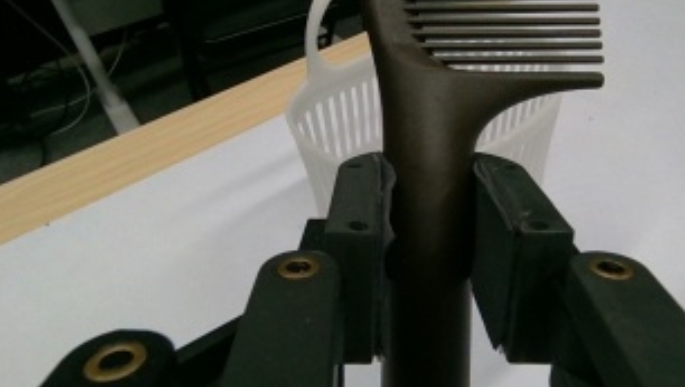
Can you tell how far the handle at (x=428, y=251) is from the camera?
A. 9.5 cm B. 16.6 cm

A.

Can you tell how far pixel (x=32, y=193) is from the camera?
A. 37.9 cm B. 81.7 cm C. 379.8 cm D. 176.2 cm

A.

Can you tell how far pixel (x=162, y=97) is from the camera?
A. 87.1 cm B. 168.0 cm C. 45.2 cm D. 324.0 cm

B.

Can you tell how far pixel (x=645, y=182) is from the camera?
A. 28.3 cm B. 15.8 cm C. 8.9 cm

A.

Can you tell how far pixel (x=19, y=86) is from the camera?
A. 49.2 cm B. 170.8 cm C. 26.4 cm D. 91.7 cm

B.

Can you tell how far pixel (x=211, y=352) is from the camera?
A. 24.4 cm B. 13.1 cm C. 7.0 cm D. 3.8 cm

C.

